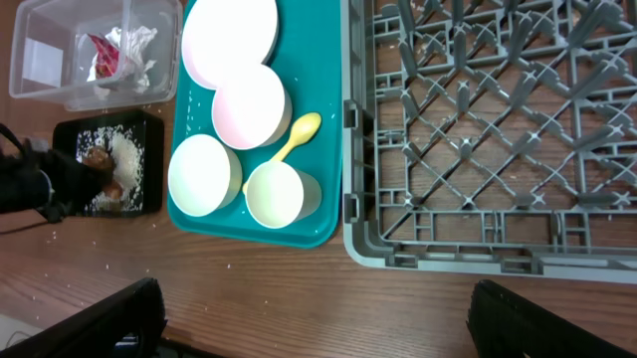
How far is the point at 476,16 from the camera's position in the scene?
363 millimetres

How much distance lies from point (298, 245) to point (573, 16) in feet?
1.324

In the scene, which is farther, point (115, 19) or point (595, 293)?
point (115, 19)

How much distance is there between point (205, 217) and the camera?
0.520 m

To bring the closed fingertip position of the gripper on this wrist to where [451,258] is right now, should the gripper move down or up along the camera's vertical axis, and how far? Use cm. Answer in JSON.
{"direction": "down", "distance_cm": 3.9}

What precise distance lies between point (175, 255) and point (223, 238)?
0.346 ft

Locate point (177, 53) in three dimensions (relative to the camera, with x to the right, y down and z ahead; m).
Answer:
(-0.245, -0.220, 0.570)

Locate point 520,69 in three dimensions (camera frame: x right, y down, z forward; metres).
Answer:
(0.225, -0.119, 0.352)

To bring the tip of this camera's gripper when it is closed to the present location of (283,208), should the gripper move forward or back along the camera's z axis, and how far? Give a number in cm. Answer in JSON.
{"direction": "forward", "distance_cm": 27.5}

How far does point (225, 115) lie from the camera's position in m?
0.477

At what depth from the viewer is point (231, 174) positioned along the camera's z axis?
45.7cm

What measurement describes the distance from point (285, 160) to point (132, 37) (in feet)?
1.028

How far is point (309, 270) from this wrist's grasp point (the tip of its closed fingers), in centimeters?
36.0

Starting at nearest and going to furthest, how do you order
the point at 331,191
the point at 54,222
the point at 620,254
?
the point at 620,254 → the point at 331,191 → the point at 54,222

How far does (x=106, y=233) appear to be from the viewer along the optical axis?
619mm

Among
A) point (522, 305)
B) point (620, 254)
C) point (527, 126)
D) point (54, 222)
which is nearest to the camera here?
point (522, 305)

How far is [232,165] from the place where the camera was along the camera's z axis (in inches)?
18.21

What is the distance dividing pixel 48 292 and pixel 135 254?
11.23 inches

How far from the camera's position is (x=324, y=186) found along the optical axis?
438 millimetres

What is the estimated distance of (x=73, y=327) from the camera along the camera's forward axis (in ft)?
0.210

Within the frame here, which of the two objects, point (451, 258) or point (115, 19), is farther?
point (115, 19)

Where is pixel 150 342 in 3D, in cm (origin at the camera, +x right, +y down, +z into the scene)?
(-4.6, 4.6, 8.9)

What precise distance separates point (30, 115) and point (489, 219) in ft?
3.232

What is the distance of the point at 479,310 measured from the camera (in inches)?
3.56

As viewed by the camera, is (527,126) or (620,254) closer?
(620,254)

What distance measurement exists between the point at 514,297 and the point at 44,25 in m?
0.888

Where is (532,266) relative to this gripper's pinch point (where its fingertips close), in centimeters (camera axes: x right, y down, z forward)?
(18.0, 3.9, 16.9)
